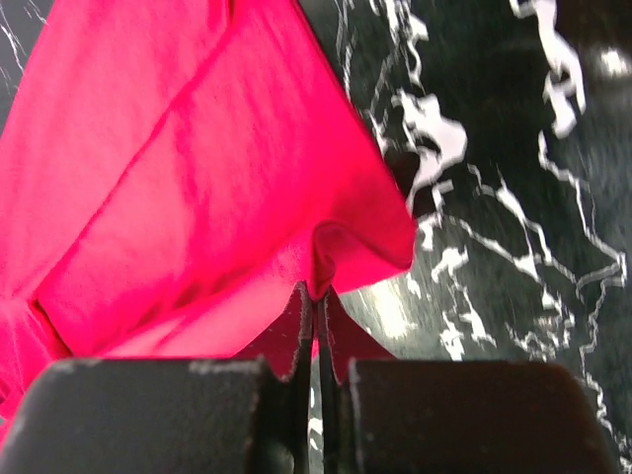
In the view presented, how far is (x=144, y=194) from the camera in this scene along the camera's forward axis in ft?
0.866

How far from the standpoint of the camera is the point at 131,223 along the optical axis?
28.1 centimetres

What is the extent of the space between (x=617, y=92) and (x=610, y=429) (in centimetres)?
16.2

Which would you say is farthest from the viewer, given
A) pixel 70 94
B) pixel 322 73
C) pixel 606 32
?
pixel 70 94

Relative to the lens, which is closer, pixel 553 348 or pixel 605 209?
pixel 605 209

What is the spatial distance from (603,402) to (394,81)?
7.41 inches

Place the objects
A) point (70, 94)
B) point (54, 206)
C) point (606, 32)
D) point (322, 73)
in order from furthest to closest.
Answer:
point (54, 206) > point (70, 94) > point (322, 73) > point (606, 32)

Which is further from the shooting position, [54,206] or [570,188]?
[54,206]

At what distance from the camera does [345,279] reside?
8.36 inches

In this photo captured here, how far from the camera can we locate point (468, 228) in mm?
186

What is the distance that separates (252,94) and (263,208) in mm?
63

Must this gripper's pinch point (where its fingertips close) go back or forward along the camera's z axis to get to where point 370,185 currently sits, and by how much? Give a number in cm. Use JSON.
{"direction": "forward", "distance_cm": 4.6}

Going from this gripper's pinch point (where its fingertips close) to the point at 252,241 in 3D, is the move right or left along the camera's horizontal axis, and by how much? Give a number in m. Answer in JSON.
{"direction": "left", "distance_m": 0.040}

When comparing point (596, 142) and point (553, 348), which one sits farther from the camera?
point (553, 348)

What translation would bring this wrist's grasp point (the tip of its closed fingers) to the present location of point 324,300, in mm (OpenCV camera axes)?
(3, -1, -28)

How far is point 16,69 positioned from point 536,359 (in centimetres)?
38.4

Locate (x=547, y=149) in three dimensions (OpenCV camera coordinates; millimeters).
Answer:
(95, -38, 160)

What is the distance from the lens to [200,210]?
0.813ft

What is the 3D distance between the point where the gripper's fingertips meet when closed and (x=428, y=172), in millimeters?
82

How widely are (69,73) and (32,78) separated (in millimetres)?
42

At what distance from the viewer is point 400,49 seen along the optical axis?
0.555 feet

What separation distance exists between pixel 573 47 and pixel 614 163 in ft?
0.158

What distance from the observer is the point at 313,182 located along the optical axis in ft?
0.681

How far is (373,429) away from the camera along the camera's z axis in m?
0.031

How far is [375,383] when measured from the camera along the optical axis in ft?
0.107

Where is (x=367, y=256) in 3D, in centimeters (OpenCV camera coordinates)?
(2.5, 0.8, 19.9)

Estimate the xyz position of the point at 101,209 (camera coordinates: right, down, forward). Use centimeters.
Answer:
(-16.5, -2.4, 28.9)
